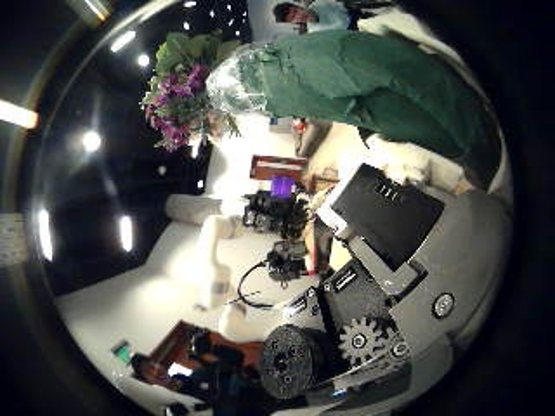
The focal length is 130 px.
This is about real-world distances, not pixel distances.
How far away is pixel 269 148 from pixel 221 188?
200.8 cm

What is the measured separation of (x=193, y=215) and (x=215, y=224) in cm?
316.6

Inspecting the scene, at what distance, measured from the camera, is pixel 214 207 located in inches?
114.06

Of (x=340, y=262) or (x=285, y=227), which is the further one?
(x=340, y=262)

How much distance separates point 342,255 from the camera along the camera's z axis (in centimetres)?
68.6

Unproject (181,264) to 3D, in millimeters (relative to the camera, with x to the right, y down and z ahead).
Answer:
(-1968, 1275, 2295)

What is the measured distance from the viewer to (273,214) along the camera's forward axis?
0.297m

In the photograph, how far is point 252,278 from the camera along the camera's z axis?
202.8cm

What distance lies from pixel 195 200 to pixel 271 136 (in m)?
2.986

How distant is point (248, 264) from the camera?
2.180 metres

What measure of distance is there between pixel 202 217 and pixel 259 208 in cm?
312.5

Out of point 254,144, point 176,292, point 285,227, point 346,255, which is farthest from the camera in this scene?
point 254,144

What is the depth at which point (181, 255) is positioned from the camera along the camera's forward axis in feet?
8.027

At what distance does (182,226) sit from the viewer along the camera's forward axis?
3063 mm

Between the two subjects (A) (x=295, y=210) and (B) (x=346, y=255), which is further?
(B) (x=346, y=255)

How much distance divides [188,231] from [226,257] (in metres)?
1.523

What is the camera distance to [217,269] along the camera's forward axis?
1.070 feet

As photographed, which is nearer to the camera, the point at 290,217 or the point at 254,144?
the point at 290,217

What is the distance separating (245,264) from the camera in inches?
85.67

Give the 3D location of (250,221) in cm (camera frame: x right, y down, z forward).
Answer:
(-5.4, 3.9, 31.1)

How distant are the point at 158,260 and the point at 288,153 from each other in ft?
15.184

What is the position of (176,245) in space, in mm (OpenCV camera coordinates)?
(-2326, 969, 2616)

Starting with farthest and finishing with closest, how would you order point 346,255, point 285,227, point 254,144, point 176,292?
point 254,144
point 176,292
point 346,255
point 285,227
